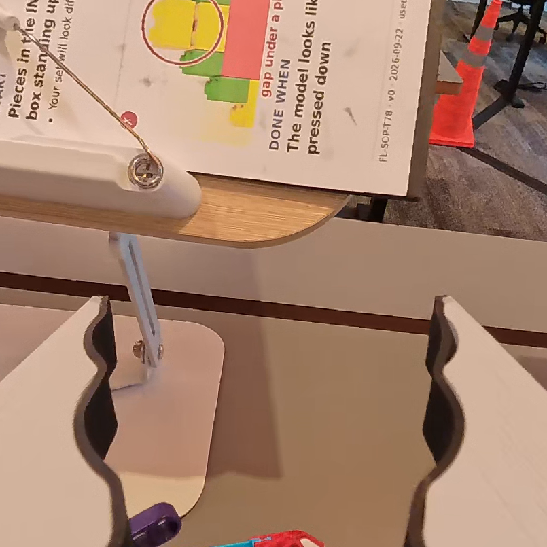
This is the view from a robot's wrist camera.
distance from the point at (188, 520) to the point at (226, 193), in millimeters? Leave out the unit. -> 168
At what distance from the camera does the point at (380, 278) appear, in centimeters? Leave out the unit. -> 48
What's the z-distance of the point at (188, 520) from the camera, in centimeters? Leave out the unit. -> 26
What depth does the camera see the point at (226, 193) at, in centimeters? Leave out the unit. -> 21
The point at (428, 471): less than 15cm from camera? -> No.
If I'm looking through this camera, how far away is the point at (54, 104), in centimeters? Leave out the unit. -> 21
